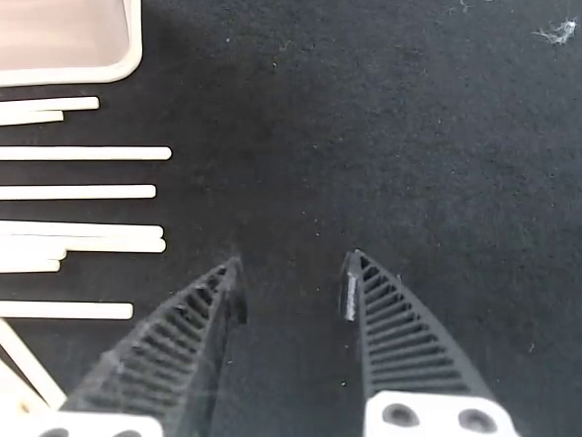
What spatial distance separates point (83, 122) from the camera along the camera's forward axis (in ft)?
0.675

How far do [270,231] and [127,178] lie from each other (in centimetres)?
6.8

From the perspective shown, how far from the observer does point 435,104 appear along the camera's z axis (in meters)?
0.229

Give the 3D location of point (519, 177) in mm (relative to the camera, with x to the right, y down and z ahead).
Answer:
(109, -20, 218)

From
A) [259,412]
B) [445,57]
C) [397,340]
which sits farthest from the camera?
[445,57]

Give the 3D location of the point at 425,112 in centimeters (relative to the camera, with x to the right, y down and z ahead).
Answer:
(6.7, -5.3, 22.7)

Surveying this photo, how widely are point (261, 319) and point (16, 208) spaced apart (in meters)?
0.114

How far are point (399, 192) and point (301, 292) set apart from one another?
0.066 m

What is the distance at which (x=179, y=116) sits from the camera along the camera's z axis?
21.2cm

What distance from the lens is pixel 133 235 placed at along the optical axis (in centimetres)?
18.7

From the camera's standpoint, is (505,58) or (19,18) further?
(505,58)

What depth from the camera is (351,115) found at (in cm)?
22.2

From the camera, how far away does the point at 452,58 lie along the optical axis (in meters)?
0.242

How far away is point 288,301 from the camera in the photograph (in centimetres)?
18.5

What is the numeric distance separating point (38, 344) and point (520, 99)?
0.250 m

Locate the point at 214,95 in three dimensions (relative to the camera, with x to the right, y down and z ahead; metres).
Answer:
(-0.037, -0.060, 0.219)

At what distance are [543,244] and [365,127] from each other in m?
0.097

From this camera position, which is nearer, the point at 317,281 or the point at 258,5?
the point at 317,281

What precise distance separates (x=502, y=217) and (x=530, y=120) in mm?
59

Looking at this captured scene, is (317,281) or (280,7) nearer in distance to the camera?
(317,281)

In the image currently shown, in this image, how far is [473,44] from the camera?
247 mm

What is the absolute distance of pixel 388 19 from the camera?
0.249 m

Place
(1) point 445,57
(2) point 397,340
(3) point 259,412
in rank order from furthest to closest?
(1) point 445,57, (3) point 259,412, (2) point 397,340
